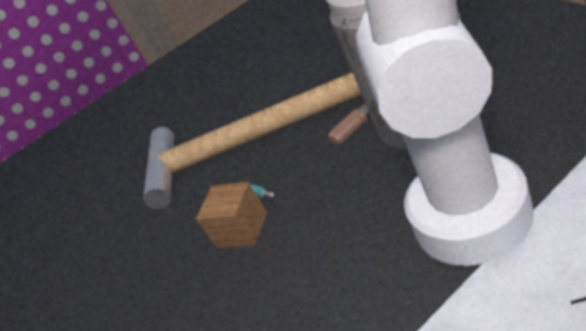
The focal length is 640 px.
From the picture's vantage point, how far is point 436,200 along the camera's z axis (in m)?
0.435

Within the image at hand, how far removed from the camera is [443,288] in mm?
442

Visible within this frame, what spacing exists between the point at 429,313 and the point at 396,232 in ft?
0.268

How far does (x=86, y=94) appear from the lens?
1449mm

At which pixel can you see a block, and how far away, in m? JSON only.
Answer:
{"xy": [232, 215], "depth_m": 0.528}

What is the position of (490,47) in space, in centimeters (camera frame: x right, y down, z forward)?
(19.3, -11.5, 62.6)

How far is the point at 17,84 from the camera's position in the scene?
4.494 feet

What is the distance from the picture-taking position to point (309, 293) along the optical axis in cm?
48.6

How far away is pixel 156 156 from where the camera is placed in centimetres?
67.2

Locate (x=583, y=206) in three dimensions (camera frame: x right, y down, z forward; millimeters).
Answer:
(200, 28, 443)

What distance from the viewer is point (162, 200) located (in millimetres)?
639

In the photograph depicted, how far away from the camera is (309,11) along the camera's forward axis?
84.4 centimetres
